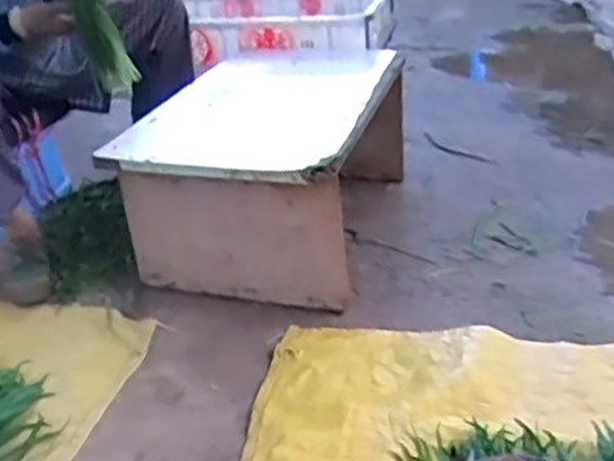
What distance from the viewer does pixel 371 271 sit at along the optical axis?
57.13 inches

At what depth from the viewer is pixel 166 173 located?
3.891 feet

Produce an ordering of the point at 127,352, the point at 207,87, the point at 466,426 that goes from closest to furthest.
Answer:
the point at 466,426 < the point at 127,352 < the point at 207,87

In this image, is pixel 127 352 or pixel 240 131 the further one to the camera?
pixel 240 131

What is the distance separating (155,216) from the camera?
126.7 cm

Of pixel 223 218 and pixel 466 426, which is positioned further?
pixel 223 218

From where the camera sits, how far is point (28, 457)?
3.326 feet

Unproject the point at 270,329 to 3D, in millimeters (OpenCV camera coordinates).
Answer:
(-60, 163, 1283)

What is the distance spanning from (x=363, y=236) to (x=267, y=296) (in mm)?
278

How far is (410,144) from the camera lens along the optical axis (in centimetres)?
200.2

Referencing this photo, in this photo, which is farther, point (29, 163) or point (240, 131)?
point (29, 163)

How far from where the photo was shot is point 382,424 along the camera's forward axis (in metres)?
1.042

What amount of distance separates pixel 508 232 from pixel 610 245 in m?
0.195

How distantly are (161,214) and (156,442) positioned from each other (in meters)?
0.383

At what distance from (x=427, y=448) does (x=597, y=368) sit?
345 millimetres

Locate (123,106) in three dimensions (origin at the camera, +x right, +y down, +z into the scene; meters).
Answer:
(-0.416, -0.281, 1.758)

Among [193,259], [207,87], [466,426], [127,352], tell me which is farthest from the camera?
[207,87]

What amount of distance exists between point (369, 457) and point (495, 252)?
66.7cm

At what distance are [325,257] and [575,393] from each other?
0.424 metres

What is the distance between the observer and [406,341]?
4.065 ft

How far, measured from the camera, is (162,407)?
1.105 meters

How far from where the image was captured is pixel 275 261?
1291mm

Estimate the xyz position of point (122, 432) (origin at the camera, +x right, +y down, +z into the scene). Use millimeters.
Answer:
(-248, 272, 1042)
